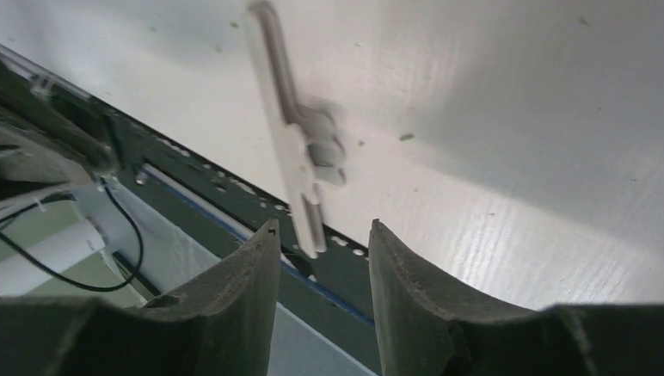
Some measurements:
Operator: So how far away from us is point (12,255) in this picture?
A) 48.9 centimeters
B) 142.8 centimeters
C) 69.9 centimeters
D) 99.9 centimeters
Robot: C)
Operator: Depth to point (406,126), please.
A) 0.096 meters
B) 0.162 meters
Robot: B)
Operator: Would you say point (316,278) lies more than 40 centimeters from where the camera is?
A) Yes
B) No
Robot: B)
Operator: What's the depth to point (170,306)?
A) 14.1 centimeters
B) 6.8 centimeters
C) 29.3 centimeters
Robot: B)
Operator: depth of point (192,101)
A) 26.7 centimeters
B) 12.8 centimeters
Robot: A)
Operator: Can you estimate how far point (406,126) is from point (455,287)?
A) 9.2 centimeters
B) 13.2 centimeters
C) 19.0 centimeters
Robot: A)
